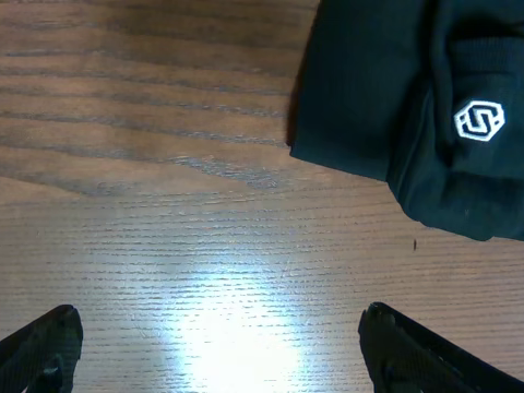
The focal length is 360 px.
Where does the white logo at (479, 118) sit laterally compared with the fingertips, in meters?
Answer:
It comes to 0.110 meters right.
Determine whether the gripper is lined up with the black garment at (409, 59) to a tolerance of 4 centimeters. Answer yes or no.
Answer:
no
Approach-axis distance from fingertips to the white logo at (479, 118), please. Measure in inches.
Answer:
Roughly 3.1 inches ahead of the tips.
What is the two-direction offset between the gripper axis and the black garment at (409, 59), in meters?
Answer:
Go 0.093 meters right and 0.057 meters up.
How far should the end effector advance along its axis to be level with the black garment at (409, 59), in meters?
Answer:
0.114 meters ahead.
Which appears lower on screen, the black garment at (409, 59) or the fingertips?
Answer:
The fingertips are lower in the camera image.
